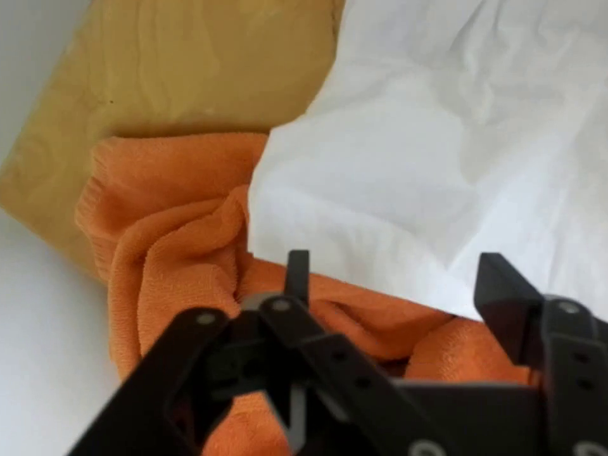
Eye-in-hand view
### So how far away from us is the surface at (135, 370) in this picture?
9.7 cm

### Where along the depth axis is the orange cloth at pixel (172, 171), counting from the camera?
26.9 cm

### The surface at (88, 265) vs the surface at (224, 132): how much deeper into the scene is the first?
13.0 cm

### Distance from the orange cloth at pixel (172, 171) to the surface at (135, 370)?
18.7 cm

